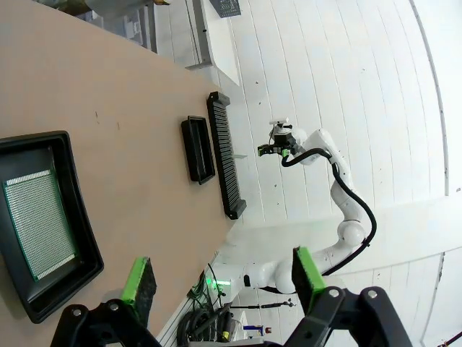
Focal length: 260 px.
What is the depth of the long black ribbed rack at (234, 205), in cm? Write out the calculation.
Actual size ≈ 47.0 cm
Edge pixels: (216, 92), (236, 218)
Apparent size = √((236 − 216)² + (218 − 92)²) = 128 px
Depth = focal length × actual size ÷ apparent size = 260 × 47.0 ÷ 128 = 95.5 cm
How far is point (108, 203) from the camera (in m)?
0.379
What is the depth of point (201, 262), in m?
0.701
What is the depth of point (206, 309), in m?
0.956
